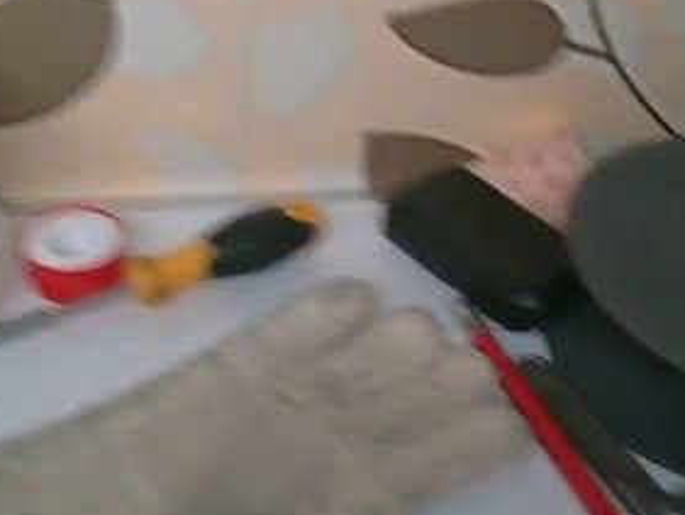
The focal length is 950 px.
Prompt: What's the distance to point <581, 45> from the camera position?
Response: ~56.7 cm

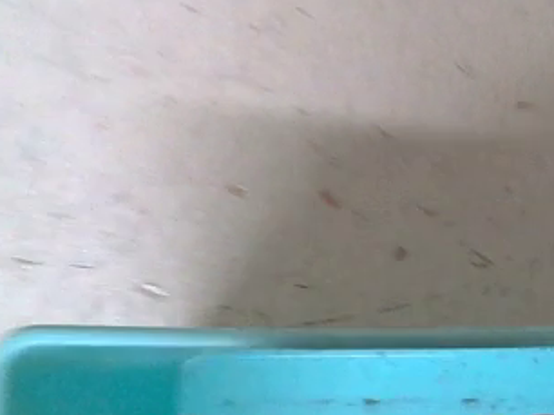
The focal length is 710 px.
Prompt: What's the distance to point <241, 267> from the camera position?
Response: ~19.1 cm

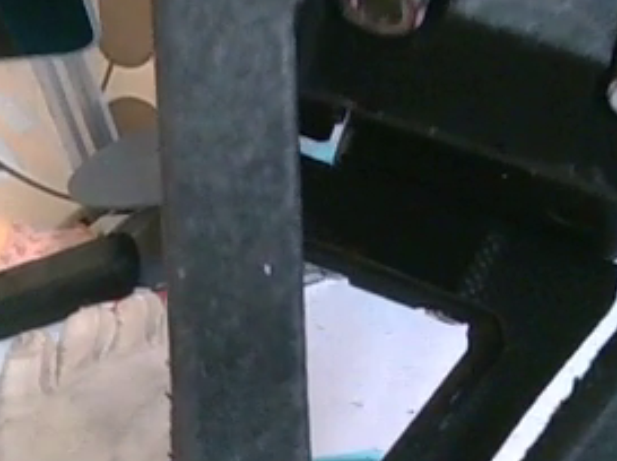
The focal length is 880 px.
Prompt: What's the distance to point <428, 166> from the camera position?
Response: ~12.0 cm

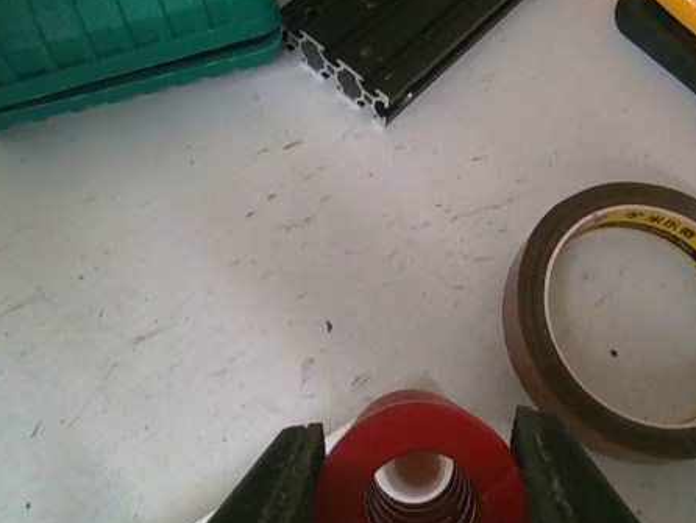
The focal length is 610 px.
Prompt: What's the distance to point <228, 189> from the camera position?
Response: ~22.7 cm

